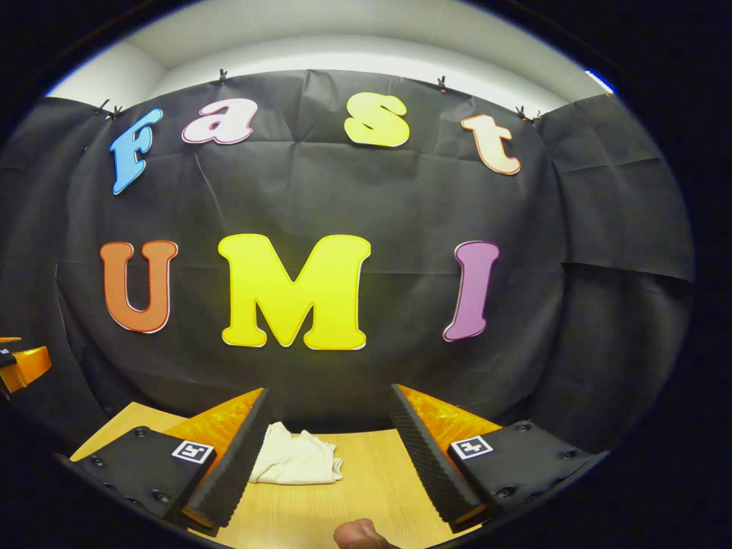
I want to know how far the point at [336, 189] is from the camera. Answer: 64 centimetres
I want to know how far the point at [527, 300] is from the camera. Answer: 75 centimetres
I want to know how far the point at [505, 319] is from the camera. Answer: 74 centimetres
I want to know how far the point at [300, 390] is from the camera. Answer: 64 centimetres
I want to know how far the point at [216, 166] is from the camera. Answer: 54 centimetres
